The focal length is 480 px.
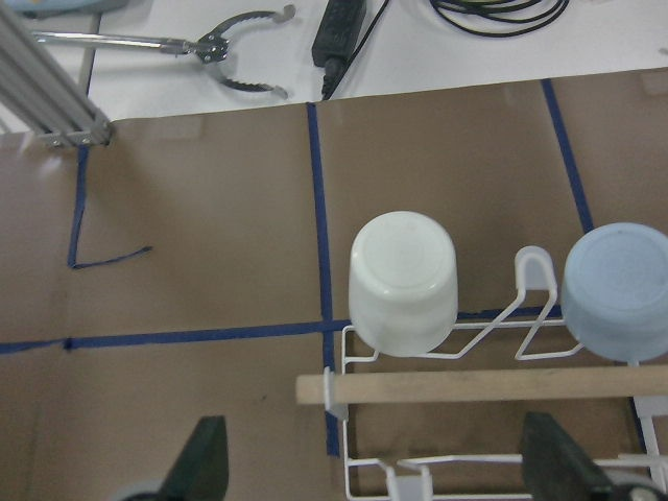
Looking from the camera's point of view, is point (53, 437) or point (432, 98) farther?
point (432, 98)

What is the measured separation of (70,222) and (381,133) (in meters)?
0.320

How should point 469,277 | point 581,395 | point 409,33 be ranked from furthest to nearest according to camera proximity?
point 409,33
point 469,277
point 581,395

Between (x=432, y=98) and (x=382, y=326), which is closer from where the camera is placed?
(x=382, y=326)

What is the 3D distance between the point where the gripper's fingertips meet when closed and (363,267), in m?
0.120

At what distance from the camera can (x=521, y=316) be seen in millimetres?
404

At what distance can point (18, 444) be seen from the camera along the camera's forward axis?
1.328ft

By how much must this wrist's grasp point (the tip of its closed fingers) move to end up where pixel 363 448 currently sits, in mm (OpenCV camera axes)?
(8, 98, 221)

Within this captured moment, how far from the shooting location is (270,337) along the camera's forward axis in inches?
16.48

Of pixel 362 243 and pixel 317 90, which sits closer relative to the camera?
pixel 362 243

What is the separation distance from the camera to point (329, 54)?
58.2 centimetres

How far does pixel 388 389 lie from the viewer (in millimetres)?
228

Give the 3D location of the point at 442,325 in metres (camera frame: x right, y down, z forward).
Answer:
(0.061, 0.047, 0.289)

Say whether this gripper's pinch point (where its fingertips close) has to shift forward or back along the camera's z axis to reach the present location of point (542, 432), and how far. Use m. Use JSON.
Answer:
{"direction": "back", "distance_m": 0.027}

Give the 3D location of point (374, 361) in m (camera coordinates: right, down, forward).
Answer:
(0.029, 0.095, 0.403)

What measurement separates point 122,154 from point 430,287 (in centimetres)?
37.9

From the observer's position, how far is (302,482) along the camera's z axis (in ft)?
1.236

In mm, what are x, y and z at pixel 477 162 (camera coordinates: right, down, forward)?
(131, -81, 459)

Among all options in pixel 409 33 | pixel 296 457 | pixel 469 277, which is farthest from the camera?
pixel 409 33

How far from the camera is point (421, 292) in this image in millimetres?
264

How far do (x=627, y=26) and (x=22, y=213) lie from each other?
72.4 centimetres

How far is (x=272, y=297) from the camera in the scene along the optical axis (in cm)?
43.1

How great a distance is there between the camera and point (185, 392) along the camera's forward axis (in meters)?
0.408

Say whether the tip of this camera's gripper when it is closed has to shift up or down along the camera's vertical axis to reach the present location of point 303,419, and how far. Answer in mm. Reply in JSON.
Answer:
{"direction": "down", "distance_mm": 80}

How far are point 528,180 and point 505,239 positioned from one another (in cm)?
6.5

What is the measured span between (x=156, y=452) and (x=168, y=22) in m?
0.550

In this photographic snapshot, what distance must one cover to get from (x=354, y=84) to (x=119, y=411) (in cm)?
43.9
